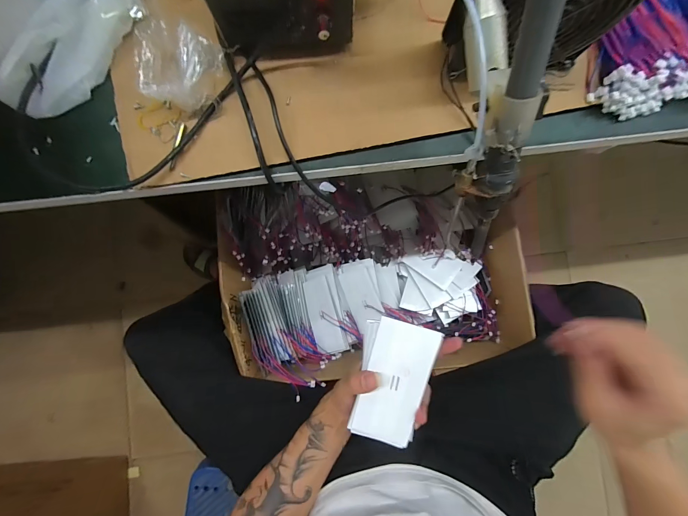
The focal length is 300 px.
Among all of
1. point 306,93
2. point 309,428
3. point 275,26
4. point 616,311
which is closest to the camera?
point 275,26

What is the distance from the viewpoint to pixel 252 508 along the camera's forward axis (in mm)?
373

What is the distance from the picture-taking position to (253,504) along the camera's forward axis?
37.4cm

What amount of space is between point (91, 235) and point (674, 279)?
1934mm

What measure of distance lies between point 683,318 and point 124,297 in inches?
76.08

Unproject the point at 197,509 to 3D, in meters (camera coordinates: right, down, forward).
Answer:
(-0.384, 0.661, 0.799)

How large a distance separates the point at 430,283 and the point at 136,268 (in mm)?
989

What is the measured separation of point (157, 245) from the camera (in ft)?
3.55

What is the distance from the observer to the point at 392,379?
32.7cm

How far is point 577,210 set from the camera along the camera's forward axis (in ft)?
3.34

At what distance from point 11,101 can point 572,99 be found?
469mm

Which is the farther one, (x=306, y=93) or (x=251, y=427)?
(x=251, y=427)

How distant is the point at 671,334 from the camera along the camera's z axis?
1.06m

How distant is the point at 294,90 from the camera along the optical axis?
0.28m

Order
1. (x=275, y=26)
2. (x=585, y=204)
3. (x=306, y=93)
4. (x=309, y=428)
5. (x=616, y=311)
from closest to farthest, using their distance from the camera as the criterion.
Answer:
(x=275, y=26) → (x=306, y=93) → (x=309, y=428) → (x=616, y=311) → (x=585, y=204)

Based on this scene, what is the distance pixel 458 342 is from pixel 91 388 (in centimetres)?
138.4

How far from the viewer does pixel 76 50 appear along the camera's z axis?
0.26 meters

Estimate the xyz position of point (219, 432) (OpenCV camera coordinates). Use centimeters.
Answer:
(-20.6, 29.1, 50.8)

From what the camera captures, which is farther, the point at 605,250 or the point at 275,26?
the point at 605,250

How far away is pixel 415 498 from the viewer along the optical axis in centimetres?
36.0

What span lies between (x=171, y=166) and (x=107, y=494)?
1.17 metres

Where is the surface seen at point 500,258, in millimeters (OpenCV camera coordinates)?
(291, 2, 559)

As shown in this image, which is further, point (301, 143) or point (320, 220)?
point (320, 220)
